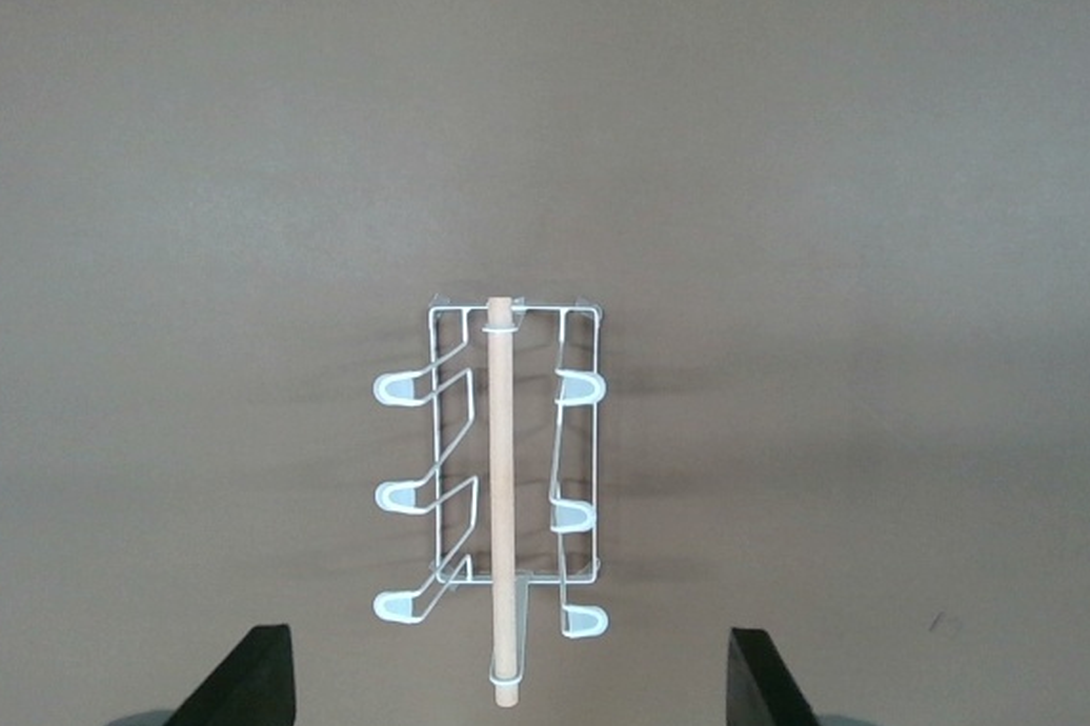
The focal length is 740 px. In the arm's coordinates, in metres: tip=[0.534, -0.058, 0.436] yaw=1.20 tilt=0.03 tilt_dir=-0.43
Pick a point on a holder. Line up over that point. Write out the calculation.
Holder: pixel (576, 517)
Where the gripper would land: (545, 403)
Gap right in the image ≈ 0.021 m
Gap up in the image ≈ -0.049 m
Image right, in the arm's axes = (cos(yaw), sin(yaw)) = (cos(1.20), sin(1.20)) = (0.362, 0.932)
Image up, in the arm's axes = (-sin(yaw), cos(yaw)) = (-0.932, 0.362)
Move = gap right × image right + gap up × image up = 0.021 × (0.362, 0.932) + (-0.049) × (-0.932, 0.362) = (0.053, 0.002) m
New position = tip + move = (0.534, -0.058) + (0.053, 0.002) = (0.587, -0.056) m
Distance to move = √(0.053² + 0.002²) = 0.053 m
Lined up already (within 0.02 m)? 0.053 ≥ 0.02, so no
